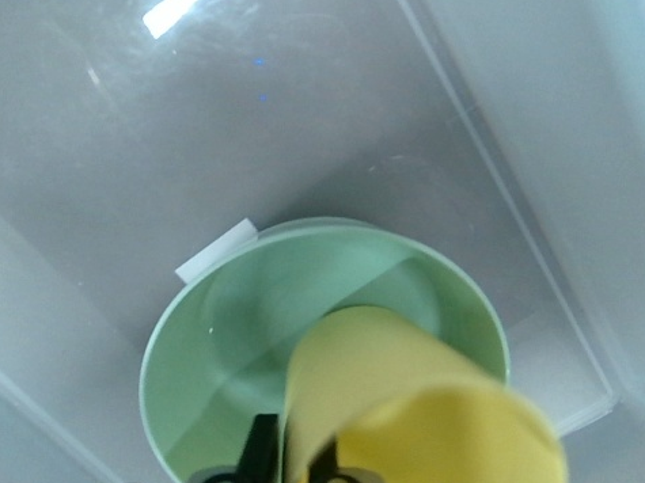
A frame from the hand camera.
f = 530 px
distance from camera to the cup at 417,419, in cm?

Looks like 20.4 cm.

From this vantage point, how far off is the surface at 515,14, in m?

About 0.174 m.

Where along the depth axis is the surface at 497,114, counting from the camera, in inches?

I'd say 7.4 in.

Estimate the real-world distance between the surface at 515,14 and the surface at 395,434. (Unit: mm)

Roughly 159 mm.

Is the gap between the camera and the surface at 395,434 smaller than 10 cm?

no

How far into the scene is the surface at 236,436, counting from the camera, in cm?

20.9 cm.

